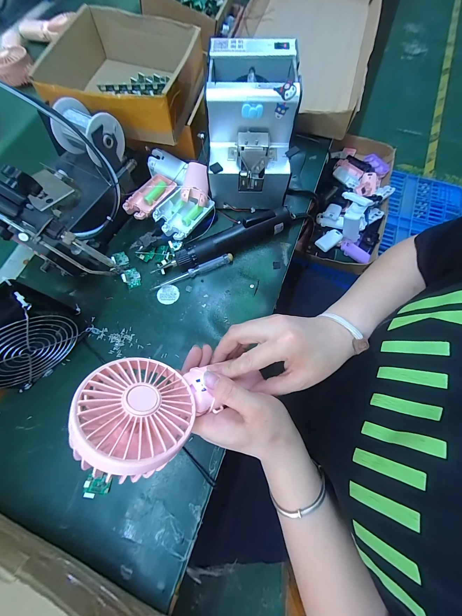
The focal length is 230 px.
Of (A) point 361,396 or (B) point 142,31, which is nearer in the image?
(A) point 361,396

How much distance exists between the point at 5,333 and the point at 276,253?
375mm

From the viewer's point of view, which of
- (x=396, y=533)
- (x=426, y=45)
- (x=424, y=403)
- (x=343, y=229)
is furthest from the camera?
(x=426, y=45)

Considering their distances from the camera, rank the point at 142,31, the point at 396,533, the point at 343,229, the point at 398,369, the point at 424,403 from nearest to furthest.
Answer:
the point at 396,533 < the point at 424,403 < the point at 398,369 < the point at 142,31 < the point at 343,229

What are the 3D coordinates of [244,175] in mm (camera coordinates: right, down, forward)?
(21, -199, 349)

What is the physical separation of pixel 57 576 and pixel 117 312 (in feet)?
0.97

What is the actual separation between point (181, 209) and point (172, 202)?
0.02 m

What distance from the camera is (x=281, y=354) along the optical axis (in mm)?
219

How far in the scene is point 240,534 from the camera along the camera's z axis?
17.23 inches

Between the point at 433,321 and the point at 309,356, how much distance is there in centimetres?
10.7

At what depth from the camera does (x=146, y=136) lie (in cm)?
36.6

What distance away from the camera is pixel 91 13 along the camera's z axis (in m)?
0.38

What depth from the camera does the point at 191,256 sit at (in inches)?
14.09

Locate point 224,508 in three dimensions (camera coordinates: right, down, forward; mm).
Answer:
(-13, 389, 453)

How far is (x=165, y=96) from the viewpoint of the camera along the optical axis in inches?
12.33

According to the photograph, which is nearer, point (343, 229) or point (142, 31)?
point (142, 31)

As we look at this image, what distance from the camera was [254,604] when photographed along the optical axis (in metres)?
0.76

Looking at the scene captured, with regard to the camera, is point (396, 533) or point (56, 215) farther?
point (56, 215)

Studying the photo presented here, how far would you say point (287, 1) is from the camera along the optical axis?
621mm

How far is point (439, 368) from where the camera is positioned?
0.605 ft

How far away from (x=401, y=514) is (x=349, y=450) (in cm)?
5.1

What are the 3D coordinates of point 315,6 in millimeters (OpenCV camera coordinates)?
(225, -801, 618)

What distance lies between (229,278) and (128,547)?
1.192 feet
